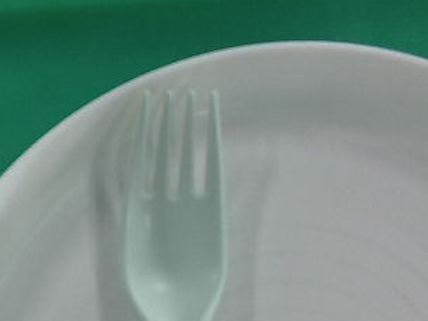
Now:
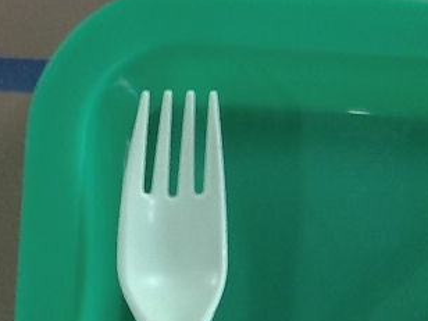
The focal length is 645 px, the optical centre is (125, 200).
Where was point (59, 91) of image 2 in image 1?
out of view
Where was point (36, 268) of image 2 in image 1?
out of view
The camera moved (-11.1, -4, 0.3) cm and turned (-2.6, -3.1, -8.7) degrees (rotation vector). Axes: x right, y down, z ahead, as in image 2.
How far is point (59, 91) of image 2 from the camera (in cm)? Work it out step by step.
In image 1: out of view, so can't triangulate
Depth by eye: about 15.2 cm
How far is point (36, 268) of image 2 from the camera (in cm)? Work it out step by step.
In image 1: out of view, so can't triangulate
Depth by eye: about 15.4 cm
